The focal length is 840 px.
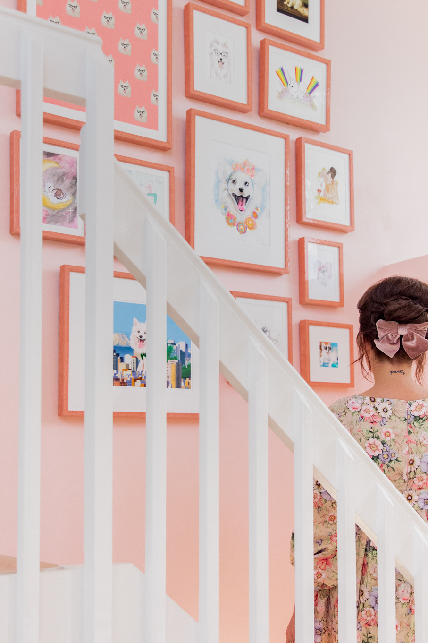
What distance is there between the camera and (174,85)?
2.37 m

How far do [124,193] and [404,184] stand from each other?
73.7 inches

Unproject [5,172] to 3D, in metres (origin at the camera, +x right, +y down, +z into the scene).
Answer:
(-0.50, -0.36, 2.01)

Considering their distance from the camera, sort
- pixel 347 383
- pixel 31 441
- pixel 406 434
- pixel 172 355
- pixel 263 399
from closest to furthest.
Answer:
pixel 31 441
pixel 263 399
pixel 406 434
pixel 172 355
pixel 347 383

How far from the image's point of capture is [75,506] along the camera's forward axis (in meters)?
2.05

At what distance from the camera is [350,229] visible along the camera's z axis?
2.74m

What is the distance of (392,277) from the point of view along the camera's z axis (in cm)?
192

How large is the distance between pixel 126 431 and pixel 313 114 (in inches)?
47.1

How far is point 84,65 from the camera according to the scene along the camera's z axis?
121 cm

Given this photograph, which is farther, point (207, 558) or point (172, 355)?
point (172, 355)

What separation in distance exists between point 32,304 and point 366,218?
191 centimetres

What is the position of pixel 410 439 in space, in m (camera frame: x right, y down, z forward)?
(0.42, 0.25, 1.83)

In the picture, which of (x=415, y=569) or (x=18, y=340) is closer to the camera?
(x=415, y=569)

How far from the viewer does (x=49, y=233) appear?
2.04 m

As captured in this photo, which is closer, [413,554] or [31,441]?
[31,441]

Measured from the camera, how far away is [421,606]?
1488mm

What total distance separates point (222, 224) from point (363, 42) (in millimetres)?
960

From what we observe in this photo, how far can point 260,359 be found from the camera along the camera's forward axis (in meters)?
1.33

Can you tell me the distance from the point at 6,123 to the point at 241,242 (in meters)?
0.77

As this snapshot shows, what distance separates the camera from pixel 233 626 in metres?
2.34

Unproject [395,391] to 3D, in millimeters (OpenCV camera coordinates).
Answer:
(408, 156, 1899)

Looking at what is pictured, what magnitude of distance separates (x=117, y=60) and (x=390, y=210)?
1.14 metres

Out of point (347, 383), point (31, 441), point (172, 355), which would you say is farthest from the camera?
point (347, 383)
